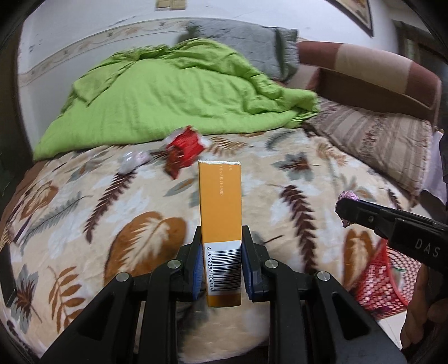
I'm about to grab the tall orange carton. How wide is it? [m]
My estimate is 0.024 m.
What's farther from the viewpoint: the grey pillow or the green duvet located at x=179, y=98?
The grey pillow is farther.
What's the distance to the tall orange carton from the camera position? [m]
It's about 0.097 m away.
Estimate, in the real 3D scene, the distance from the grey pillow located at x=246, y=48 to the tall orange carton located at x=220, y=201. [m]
approx 0.959 m
